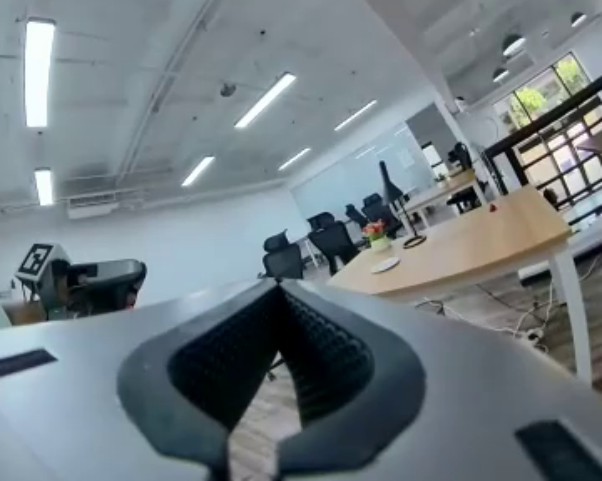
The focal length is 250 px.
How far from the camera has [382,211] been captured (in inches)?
181.35

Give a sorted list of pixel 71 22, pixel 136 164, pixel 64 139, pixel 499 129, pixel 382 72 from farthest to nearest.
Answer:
pixel 499 129
pixel 382 72
pixel 136 164
pixel 64 139
pixel 71 22

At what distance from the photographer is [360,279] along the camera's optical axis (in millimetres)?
1339

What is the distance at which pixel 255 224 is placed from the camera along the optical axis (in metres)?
7.289

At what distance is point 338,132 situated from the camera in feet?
21.534

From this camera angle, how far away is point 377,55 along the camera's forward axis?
436.2 centimetres

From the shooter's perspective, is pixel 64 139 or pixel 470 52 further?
pixel 470 52

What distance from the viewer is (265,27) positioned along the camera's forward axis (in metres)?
2.498

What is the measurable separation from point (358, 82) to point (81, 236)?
284.27 inches

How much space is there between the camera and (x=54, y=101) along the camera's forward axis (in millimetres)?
1860

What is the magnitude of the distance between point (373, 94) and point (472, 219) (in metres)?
5.969

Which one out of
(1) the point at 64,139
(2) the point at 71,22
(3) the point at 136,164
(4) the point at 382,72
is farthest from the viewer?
(4) the point at 382,72

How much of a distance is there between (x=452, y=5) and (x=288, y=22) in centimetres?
368.6

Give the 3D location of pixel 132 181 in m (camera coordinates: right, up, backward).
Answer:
(-3.622, 1.089, -4.688)

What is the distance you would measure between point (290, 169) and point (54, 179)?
19.798 feet

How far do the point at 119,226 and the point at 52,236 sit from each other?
1.403 metres

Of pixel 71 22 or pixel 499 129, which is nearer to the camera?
pixel 71 22

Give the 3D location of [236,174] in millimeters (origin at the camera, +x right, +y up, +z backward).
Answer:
(-1835, 1820, -6845)

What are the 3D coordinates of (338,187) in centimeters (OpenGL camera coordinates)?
(107.2, 144.3, -698.9)

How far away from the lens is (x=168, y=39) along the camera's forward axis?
1.905m

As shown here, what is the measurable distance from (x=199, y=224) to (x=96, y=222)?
7.980ft

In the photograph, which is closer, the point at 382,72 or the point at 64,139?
the point at 64,139

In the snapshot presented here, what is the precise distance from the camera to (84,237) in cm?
422.1
